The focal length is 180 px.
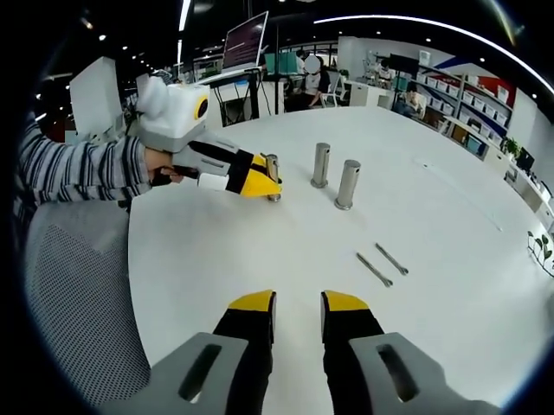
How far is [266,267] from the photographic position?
0.175 meters

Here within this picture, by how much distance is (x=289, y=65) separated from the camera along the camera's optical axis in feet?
4.356

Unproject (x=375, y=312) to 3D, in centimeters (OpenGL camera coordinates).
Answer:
(8.0, -9.3, -13.7)

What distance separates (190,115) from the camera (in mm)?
144

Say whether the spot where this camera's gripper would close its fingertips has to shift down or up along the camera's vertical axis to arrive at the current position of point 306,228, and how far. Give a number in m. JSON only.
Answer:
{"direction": "up", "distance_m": 0.042}

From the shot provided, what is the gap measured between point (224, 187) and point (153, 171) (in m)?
0.095

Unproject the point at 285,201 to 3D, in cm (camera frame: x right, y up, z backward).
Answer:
(-0.4, 1.4, -24.6)

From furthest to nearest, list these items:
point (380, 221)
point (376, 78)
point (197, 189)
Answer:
point (376, 78) → point (197, 189) → point (380, 221)

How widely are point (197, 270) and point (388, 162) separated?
1.275ft

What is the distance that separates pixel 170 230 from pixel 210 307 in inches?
4.90

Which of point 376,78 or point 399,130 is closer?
point 399,130

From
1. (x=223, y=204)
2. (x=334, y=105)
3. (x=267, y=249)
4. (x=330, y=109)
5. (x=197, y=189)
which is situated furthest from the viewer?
(x=334, y=105)

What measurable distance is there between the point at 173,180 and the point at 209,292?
0.145 meters

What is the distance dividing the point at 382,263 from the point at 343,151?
260 mm

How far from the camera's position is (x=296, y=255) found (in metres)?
0.186

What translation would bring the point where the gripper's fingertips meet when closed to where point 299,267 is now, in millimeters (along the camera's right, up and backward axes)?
(7, 6, -50)

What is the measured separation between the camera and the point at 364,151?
0.367 m

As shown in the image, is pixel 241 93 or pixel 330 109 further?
pixel 241 93

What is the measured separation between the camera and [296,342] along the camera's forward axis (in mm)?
122

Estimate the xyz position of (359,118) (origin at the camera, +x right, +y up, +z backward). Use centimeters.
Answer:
(26.4, 34.4, -58.1)

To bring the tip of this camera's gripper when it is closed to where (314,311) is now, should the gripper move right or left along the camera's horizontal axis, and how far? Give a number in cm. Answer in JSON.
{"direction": "right", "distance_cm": 1.9}

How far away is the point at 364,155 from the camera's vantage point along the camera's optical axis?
0.353 meters

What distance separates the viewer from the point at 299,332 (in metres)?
0.129

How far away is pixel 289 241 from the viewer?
199 millimetres

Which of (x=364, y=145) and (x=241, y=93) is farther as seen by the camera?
(x=241, y=93)

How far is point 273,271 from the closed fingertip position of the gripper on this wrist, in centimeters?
5.0

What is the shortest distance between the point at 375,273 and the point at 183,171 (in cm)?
22.7
